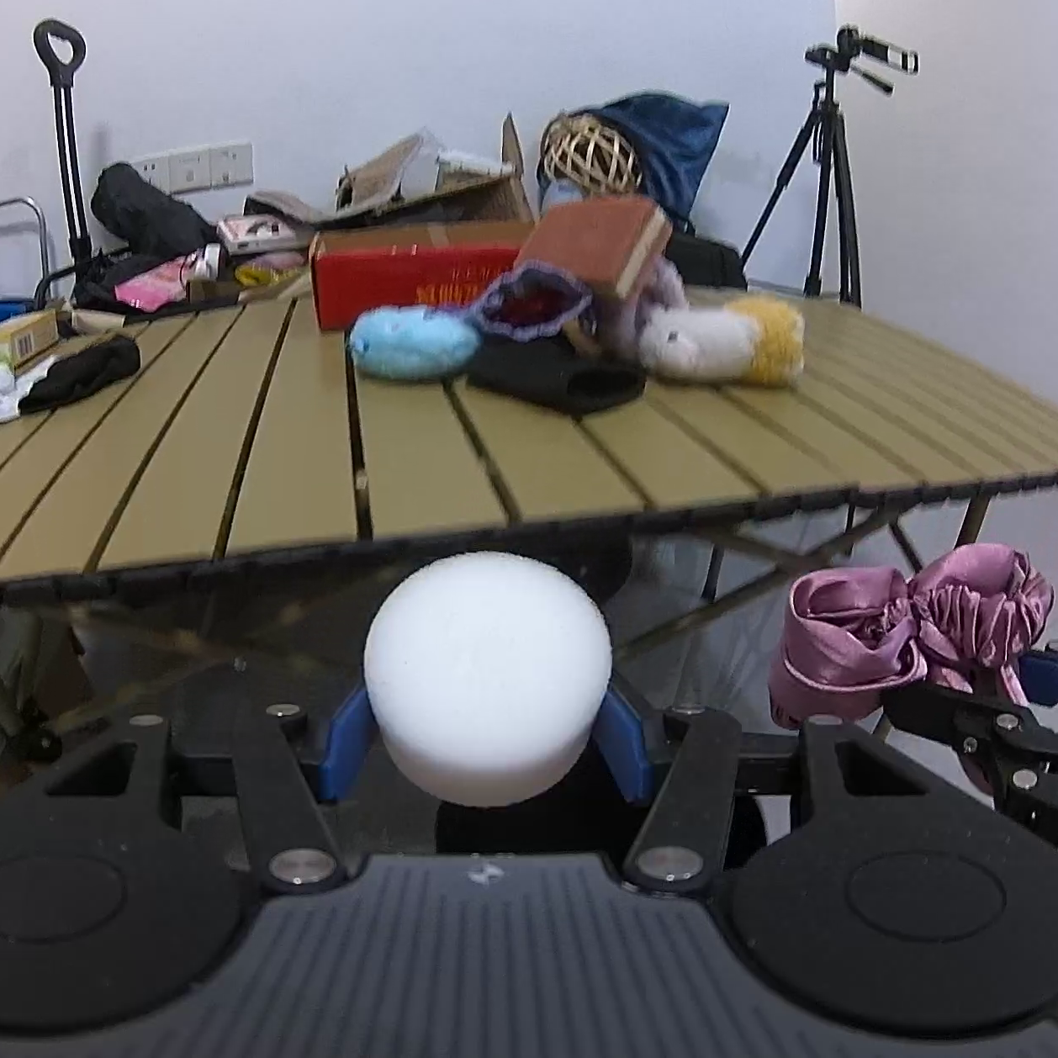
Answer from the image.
What is the true length of the blue plush toy located at column 414, row 346, not its size in pixels, in mm? Leave out the unit.
87
From the camera's point of view, which is nearer: the blue plush toy located at column 414, row 346 or the white foam disc located at column 487, row 678?
white foam disc
the depth at the black cloth located at column 552, row 378, in mm? Leave out the unit.
345
I'd like to know the distance between the brown sponge located at column 599, row 243 and the purple satin pouch located at column 904, row 638. Use mm. Leave out the unit.
321
Is the red box located at column 418, row 272 nearer to the camera than the slatted table located at column 199, row 470, or the other way round?
slatted table
Give the 3D distance separating the blue plush toy located at column 414, row 346 and the red box located at column 418, row 272. Use mm. Leave out the unit.
174
